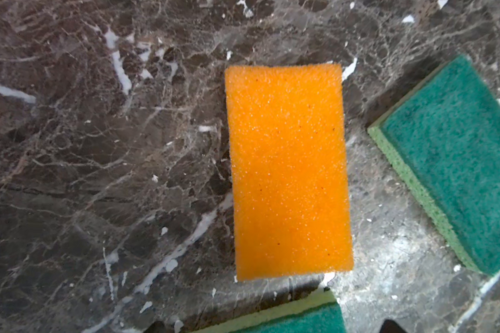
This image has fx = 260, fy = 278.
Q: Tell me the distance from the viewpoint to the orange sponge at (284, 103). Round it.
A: About 6 inches.
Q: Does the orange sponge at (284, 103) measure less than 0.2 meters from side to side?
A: yes
